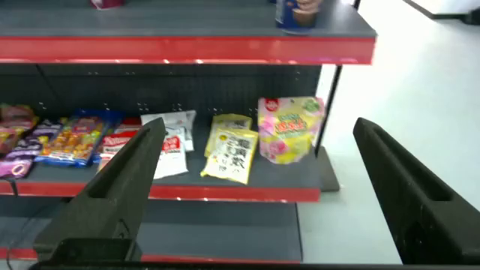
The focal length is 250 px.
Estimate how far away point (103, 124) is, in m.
0.828
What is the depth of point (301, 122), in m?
0.666
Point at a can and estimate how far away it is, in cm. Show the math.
Location: (297, 11)
Edges: (276, 17), (316, 17)
Span in the image = 316 - 276 = 40 px
Actual span: about 6.1 cm
Distance = focal length * actual span / span in the image = 250 * 6.1 / 40 = 38.1 cm
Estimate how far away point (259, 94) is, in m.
0.827
